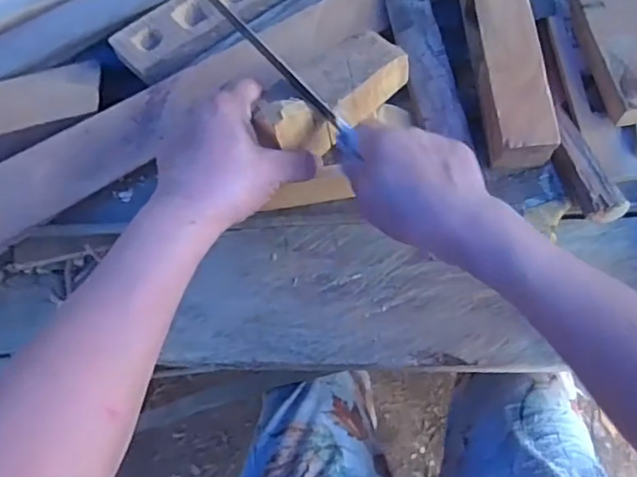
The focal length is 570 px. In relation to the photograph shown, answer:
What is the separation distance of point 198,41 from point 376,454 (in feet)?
1.445

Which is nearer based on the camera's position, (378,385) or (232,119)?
(232,119)

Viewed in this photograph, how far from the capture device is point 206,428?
111.7 centimetres

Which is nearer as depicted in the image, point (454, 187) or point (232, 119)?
point (454, 187)

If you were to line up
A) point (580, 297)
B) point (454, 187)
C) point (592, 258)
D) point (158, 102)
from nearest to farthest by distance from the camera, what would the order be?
point (580, 297) → point (454, 187) → point (592, 258) → point (158, 102)

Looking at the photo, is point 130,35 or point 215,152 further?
point 130,35

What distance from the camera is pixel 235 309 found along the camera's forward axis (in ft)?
1.583

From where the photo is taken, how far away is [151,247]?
331 mm

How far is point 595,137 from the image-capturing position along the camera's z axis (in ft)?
1.490

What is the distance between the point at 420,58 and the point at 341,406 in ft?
1.192

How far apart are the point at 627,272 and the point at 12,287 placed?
1.772 ft

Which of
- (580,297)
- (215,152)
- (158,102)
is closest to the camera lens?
(580,297)

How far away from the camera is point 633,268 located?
1.436 ft

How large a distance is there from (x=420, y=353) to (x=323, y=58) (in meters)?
0.238

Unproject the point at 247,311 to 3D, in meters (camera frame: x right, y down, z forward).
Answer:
(-0.051, 0.057, 0.482)

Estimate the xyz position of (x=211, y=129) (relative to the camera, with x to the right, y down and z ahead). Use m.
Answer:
(-0.064, -0.070, 0.374)

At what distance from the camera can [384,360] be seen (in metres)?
0.450

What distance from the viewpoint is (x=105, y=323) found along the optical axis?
0.305m

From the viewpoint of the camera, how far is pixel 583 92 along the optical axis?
1.555 ft

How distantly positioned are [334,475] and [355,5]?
428 millimetres

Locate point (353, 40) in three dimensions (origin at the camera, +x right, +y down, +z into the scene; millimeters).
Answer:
(28, -154, 431)

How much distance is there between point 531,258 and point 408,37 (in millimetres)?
279

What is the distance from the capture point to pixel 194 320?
0.479m
